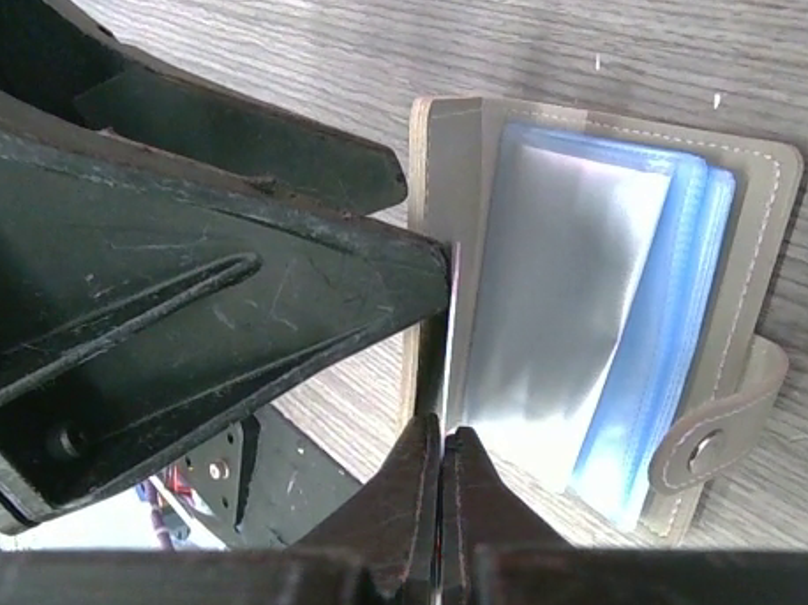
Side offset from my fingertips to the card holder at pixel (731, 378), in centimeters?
It comes to 6.9 cm to the right.
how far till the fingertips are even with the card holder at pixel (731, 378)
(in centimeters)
Estimated 2.0 cm.
